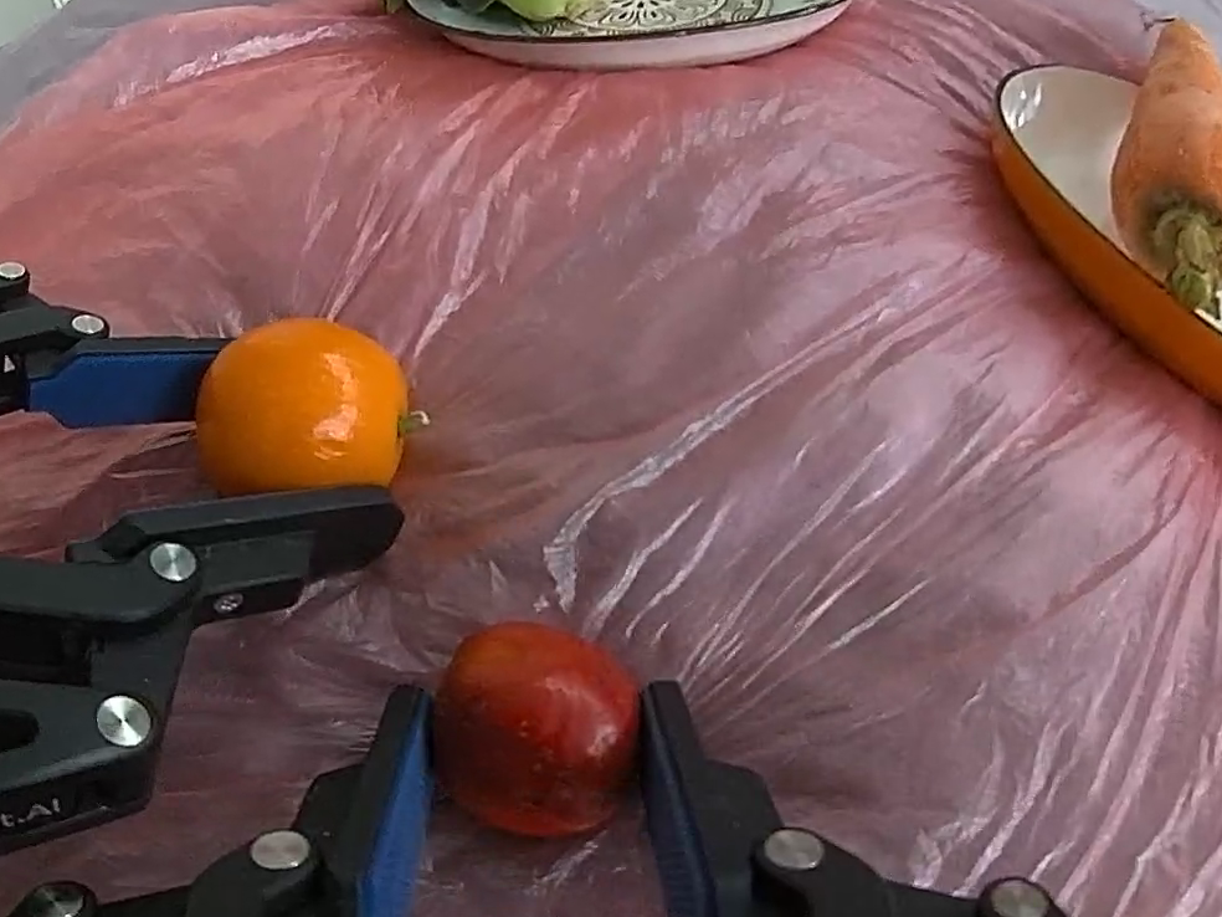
Relative to the camera, the red fruit sits at a depth of 0.101 m.
The breadth of the red fruit is about 0.029 m.
From the viewpoint of this photo, the orange is 0.125 m away.
